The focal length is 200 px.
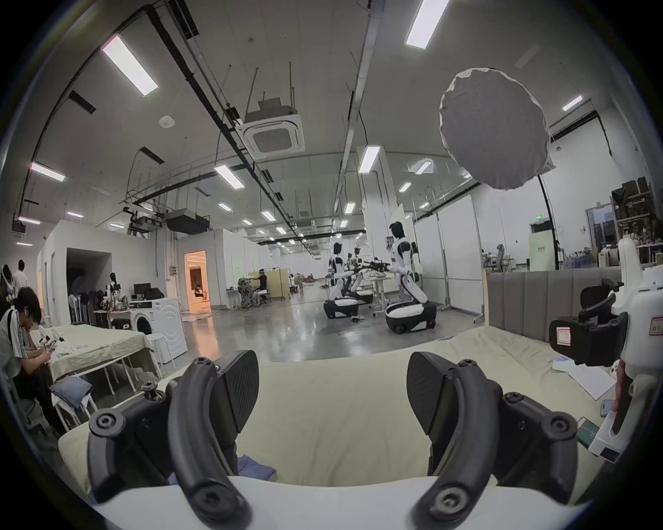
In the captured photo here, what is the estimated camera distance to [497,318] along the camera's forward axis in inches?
35.77

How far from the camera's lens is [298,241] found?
8447 millimetres

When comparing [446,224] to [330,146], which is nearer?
[446,224]

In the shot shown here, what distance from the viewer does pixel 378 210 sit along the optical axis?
6.259 metres

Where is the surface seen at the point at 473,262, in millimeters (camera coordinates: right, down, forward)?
(2078, -51, 2405)

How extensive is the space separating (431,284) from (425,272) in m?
0.332

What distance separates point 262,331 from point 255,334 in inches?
6.75

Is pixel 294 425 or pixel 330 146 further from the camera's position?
pixel 330 146

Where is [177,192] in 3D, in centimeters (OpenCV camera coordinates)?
(-614.9, -292.4, 589.0)

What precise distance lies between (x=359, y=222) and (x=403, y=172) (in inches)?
121.37

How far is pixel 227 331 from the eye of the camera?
12.126ft

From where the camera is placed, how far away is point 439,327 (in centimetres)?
241.6

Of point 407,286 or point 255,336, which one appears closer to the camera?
point 407,286

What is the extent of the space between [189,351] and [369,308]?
3.798 m

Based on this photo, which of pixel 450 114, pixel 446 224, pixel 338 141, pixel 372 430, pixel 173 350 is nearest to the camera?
pixel 372 430

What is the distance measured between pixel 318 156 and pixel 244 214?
14.876 feet

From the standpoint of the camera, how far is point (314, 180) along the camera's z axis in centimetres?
800.1

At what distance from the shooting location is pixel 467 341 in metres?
0.888

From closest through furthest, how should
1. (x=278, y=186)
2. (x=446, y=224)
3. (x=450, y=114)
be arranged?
(x=450, y=114) < (x=446, y=224) < (x=278, y=186)

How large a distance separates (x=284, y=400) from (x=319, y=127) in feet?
20.539

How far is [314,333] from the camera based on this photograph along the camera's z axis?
3205 mm

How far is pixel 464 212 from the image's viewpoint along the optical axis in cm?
244.1

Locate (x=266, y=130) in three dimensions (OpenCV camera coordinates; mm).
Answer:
(-1032, -2127, 2496)
